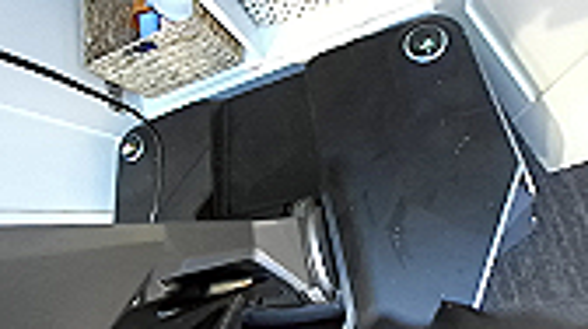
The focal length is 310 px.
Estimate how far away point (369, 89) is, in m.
0.449
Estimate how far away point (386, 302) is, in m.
0.365
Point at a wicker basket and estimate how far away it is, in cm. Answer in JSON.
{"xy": [152, 64], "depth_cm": 69.6}
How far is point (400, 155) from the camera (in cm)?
40.6
